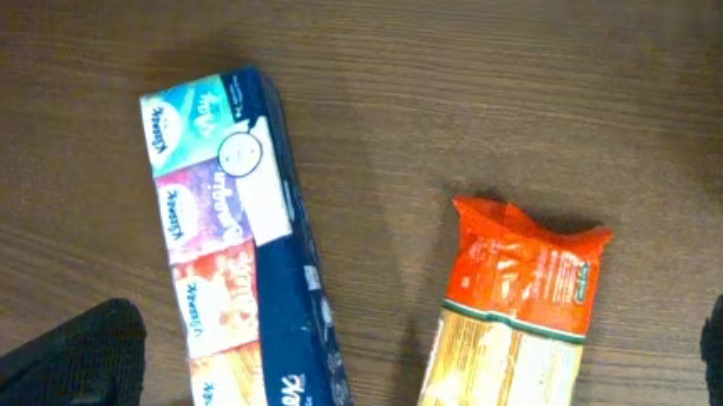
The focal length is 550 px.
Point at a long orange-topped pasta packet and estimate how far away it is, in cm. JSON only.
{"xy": [502, 368], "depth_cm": 29.9}
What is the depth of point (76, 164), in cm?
39.2
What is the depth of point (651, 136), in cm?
35.4
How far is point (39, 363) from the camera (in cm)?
6.8
